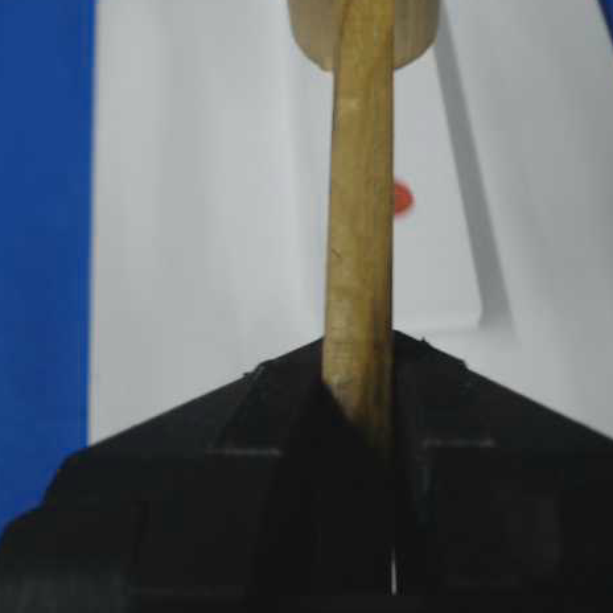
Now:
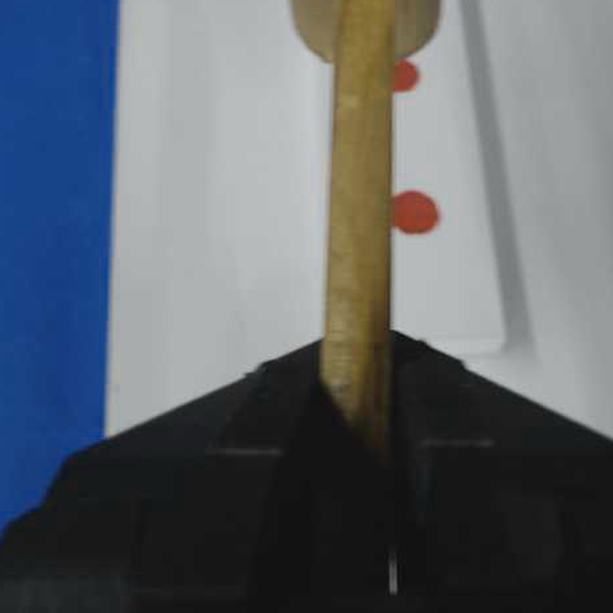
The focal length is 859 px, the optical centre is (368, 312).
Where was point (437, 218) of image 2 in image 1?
[411, 200]
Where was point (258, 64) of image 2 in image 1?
[235, 69]
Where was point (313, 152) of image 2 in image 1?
[290, 149]
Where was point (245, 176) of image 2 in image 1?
[224, 173]
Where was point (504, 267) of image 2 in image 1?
[479, 251]
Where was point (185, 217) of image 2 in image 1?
[166, 213]
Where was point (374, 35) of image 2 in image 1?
moved
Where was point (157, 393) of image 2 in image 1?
[140, 380]
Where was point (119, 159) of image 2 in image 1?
[101, 161]
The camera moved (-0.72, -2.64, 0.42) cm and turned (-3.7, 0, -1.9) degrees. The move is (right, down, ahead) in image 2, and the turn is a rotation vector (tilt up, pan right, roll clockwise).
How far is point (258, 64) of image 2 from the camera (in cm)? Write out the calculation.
Match in image 1: (235, 69)
Lens distortion: small
Corrected for the turn = (235, 69) rotated by (3.7, 0, 1.9) degrees = (241, 3)
Parallax in y = 3 − 64 = -61 px
Pixels from centre = 3 − 312 = -309 px
Depth = (focal length × move down − pixels from centre × move ahead) ÷ parallax = (859 × (-2.64) − (-309) × 0.42) ÷ (-61) = (-2267.76 − (-129.78)) ÷ (-61) = -2137.98 ÷ (-61) = 35.0 cm
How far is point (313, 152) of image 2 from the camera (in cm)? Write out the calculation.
Match in image 1: (290, 149)
Lens distortion: small
Corrected for the turn = (290, 149) rotated by (3.7, 0, 1.9) degrees = (295, 88)
Parallax in y = 88 − 152 = -64 px
Pixels from centre = 88 − 312 = -224 px
Depth = (focal length × move down − pixels from centre × move ahead) ÷ parallax = (859 × (-2.64) − (-224) × 0.42) ÷ (-64) = (-2267.76 − (-94.08)) ÷ (-64) = -2173.68 ÷ (-64) = 34.0 cm
